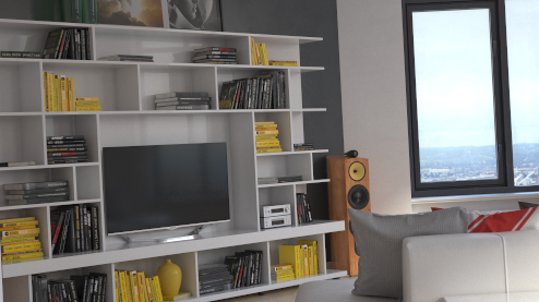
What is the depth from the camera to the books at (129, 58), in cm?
699.9
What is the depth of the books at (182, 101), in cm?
736.5
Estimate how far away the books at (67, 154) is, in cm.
661.0
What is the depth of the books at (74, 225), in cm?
665.4
